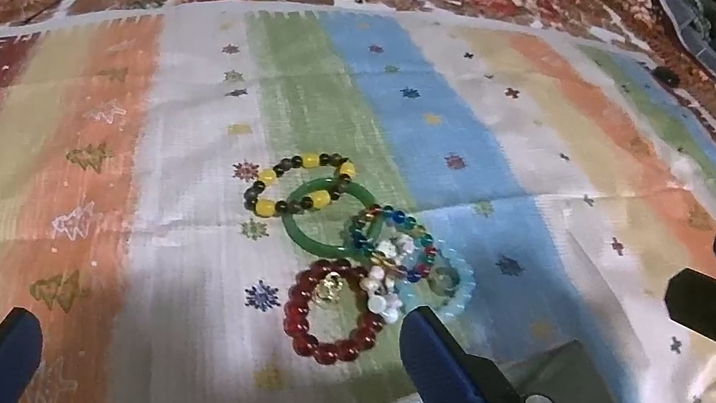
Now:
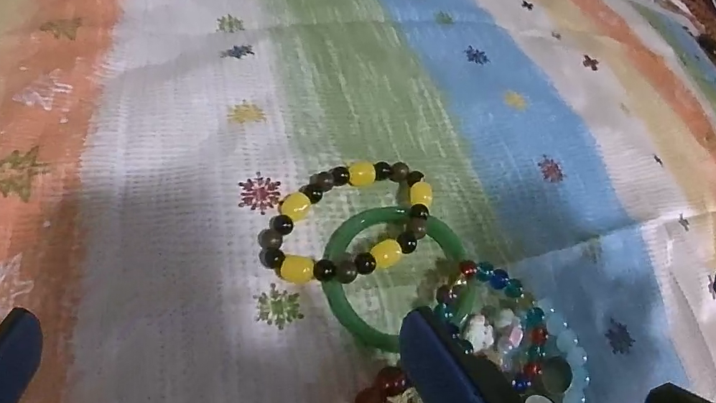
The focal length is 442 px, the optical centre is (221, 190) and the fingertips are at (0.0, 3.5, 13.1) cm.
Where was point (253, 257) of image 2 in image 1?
[240, 204]
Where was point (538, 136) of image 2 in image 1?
[448, 140]
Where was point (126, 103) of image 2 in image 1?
[162, 121]
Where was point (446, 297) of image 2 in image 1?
[357, 223]
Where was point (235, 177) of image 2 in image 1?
[230, 162]
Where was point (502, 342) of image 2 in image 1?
[400, 252]
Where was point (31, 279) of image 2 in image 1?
[101, 212]
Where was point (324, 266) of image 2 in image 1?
[281, 203]
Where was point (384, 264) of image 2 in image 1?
[319, 205]
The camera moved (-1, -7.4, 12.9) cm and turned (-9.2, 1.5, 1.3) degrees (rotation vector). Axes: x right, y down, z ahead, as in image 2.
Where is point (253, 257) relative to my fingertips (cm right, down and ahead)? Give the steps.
In image 1: (240, 204)
Lens distortion: small
Without the rotation = (240, 204) rotated by (9.2, -1.5, -1.3) degrees = (228, 132)
Parallax in y = 132 - 257 = -125 px
Pixels from centre = 132 - 190 = -58 px
Depth = (focal length * move down - pixels from centre * move ahead) / parallax = (442 * (-7.4) - (-58) * 12.9) / (-125) = (-3270.8 - (-748.2)) / (-125) = -2522.6 / (-125) = 20.2 cm
Right of the camera = (x - centre x) * depth / focal length = (253 - 221) * 20.2 / 442 = 1.5 cm
Down from the camera = (y - centre y) * depth / focal length = (257 - 190) * 20.2 / 442 = 3.1 cm
Offset = (right, down, depth) - fingertips = (1.5, 3.1, 20.2) - (0.0, 3.5, 13.1) = (1.5, -0.4, 7.1) cm
Between the fingers? no
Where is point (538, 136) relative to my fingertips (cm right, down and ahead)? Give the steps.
In image 1: (448, 140)
Lens distortion: too large to triangulate
Depth by eye ≈ 24.1 cm
Right of the camera ≈ 21.5 cm
Down from the camera ≈ -3.7 cm
Offset = (right, down, depth) - fingertips = (21.5, -3.7, 24.1) - (0.0, 3.5, 13.1) = (21.5, -7.2, 11.0) cm
Between the fingers? no
